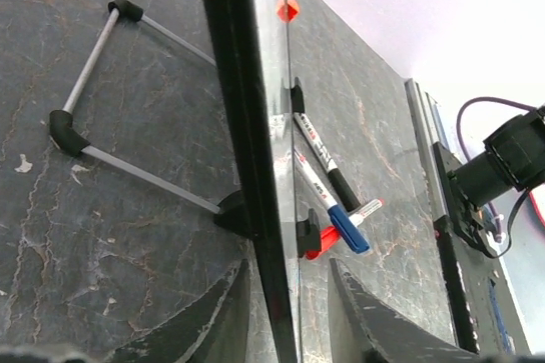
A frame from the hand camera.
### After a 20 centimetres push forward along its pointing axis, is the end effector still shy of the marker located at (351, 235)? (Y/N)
N

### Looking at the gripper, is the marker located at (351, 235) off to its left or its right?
Right

